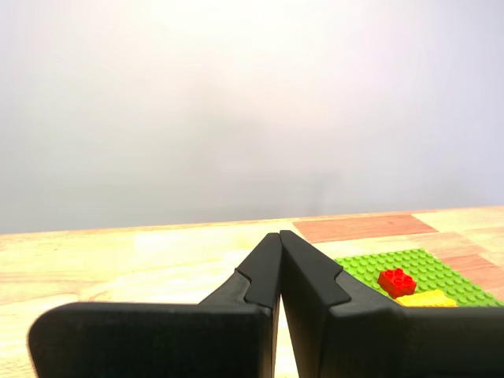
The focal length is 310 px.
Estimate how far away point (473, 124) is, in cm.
131.5
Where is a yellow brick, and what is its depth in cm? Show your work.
Pixel: (435, 298)
Endpoints: (398, 298), (448, 298)
Size in pixels = 448 - 398 = 50 px
True size ≈ 5.5 cm
Distance = focal length × true size / size in pixels = 310 × 5.5 / 50 = 34.1 cm
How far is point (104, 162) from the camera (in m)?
0.94
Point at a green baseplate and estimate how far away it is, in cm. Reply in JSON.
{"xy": [433, 275], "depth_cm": 44.3}
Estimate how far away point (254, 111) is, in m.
1.03
